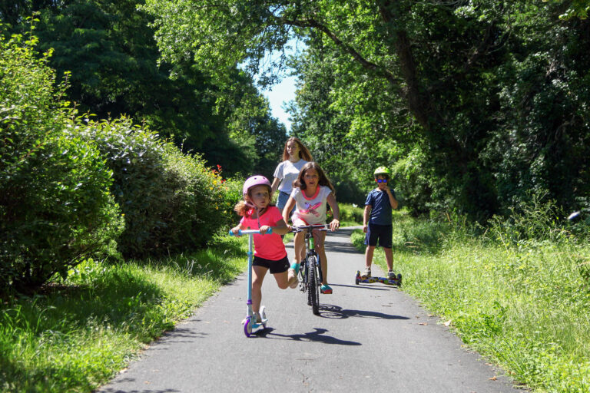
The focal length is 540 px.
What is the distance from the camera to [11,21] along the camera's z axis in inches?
1028

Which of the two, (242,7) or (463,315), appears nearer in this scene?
(463,315)

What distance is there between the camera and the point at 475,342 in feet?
17.5

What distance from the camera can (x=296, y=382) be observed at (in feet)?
13.5

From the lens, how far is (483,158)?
16438 millimetres

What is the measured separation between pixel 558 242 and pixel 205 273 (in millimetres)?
5824

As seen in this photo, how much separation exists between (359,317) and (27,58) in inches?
195

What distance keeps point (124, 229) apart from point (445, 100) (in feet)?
42.8

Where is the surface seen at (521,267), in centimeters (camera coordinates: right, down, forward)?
(316, 99, 757)

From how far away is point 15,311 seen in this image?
16.7 feet

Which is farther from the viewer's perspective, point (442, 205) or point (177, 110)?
point (177, 110)

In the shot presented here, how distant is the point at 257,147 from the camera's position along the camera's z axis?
232 ft

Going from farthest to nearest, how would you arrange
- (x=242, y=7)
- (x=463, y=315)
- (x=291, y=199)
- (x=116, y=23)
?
(x=116, y=23) > (x=242, y=7) > (x=291, y=199) > (x=463, y=315)

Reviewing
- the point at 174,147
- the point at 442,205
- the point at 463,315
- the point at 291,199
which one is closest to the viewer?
the point at 463,315

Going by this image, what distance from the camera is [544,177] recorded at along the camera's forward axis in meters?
14.0

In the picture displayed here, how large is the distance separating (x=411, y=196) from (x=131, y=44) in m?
17.6

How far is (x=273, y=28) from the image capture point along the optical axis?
57.9ft

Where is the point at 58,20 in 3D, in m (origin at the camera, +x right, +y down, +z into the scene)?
(-10.93, -8.16, 25.08)

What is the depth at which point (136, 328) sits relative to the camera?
526 cm

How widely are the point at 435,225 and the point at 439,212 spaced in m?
5.56

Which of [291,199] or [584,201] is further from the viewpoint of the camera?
[584,201]

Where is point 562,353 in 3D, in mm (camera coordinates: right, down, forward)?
(2233, 1310, 4520)

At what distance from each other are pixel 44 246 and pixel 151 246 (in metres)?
4.22
